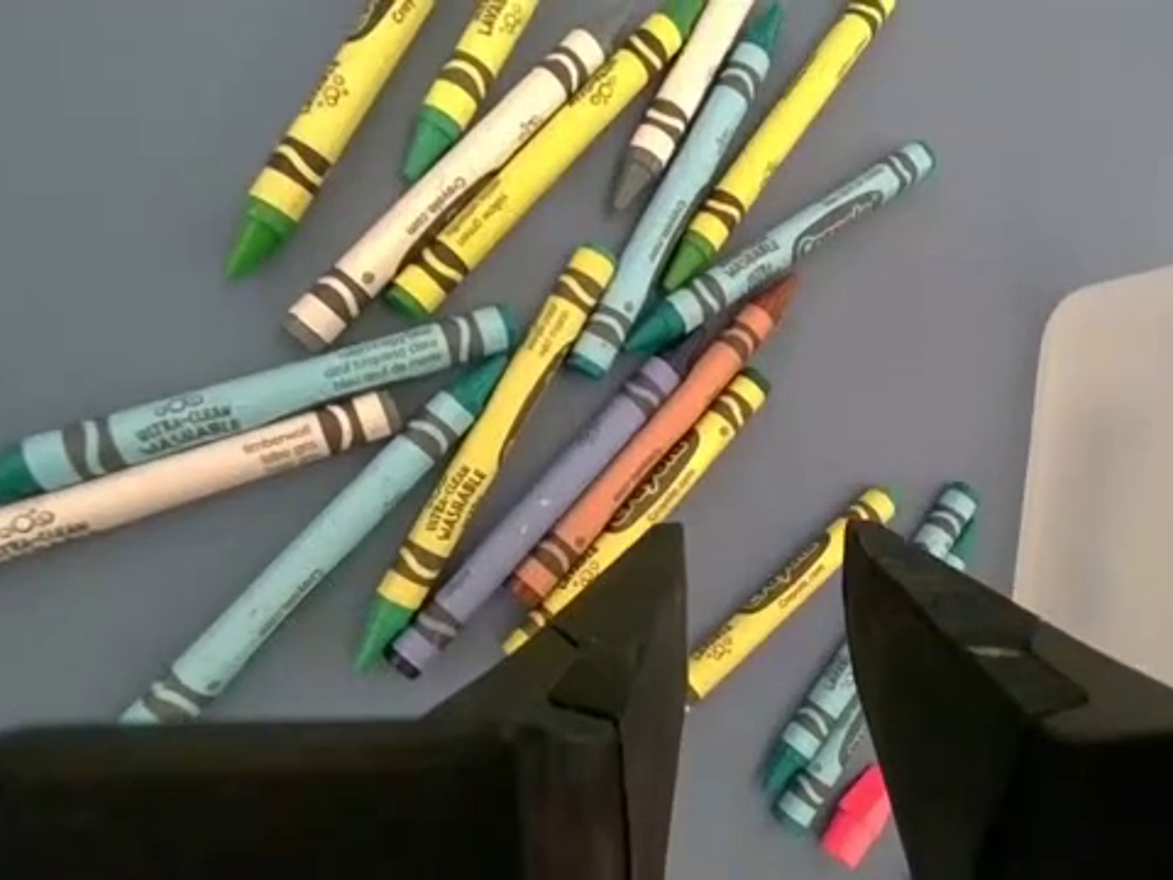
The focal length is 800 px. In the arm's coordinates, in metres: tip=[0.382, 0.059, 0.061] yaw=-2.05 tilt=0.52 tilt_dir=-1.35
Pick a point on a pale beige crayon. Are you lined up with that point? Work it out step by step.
Pale beige crayon: pixel (111, 502)
Going straight down, the gripper lands at: (624, 514)
Offset right in the picture: about -0.087 m
Offset up in the picture: about 0.007 m
Picture right, in the arm's axes = (cos(yaw), sin(yaw)) = (cos(-2.05), sin(-2.05)) = (-0.461, -0.887)
Picture up, in the arm's axes = (-sin(yaw), cos(yaw)) = (0.887, -0.461)
Move = offset right * picture right + offset up * picture up = -0.087 * (-0.461, -0.887) + 0.007 * (0.887, -0.461) = (0.046, 0.074) m
New position = tip + move = (0.382, 0.059) + (0.046, 0.074) = (0.428, 0.133) m
Distance to move = sqrt(0.046^2 + 0.074^2) = 0.087 m
Lined up (within 0.02 m)? 0.087 >= 0.02, so no
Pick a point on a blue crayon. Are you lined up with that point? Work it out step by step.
Blue crayon: pixel (208, 663)
Going straight down, the gripper lands at: (624, 514)
Offset right in the picture: about -0.074 m
Offset up in the picture: about -0.020 m
Picture right, in the arm's axes = (cos(yaw), sin(yaw)) = (cos(-2.05), sin(-2.05)) = (-0.461, -0.887)
Picture up, in the arm's axes = (-sin(yaw), cos(yaw)) = (0.887, -0.461)
Move = offset right * picture right + offset up * picture up = -0.074 * (-0.461, -0.887) + (-0.020) * (0.887, -0.461) = (0.016, 0.075) m
New position = tip + move = (0.382, 0.059) + (0.016, 0.075) = (0.398, 0.134) m
Distance to move = sqrt(0.016^2 + 0.075^2) = 0.077 m
Lined up (within 0.02 m)? 0.077 >= 0.02, so no
